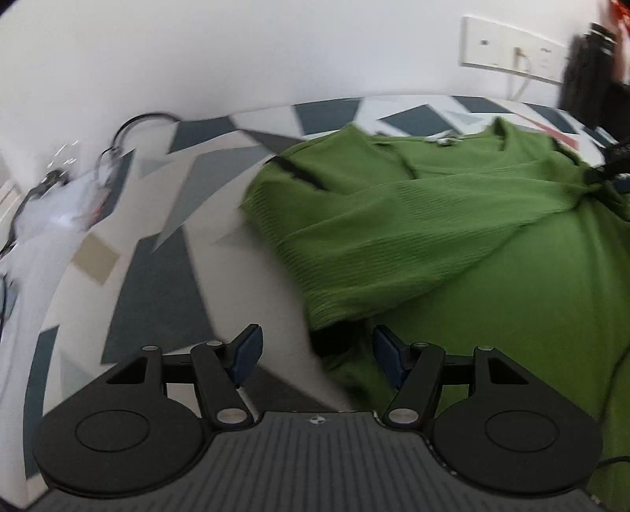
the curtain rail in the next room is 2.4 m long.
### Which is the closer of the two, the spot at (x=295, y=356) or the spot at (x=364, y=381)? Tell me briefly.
The spot at (x=364, y=381), by the look of it.

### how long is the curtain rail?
2.4 m

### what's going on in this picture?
a green long-sleeved garment is lying partly folded on a table with a geometric pattern, with a black two-fingered gripper in the foreground.

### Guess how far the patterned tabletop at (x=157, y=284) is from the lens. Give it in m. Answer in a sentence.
The patterned tabletop at (x=157, y=284) sits about 0.215 m away.

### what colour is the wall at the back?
the wall is white.

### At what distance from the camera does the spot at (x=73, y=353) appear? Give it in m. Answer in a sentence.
I'd say 0.170 m.

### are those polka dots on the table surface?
no, the table surface has angular geometric shapes on it, not polka dots.

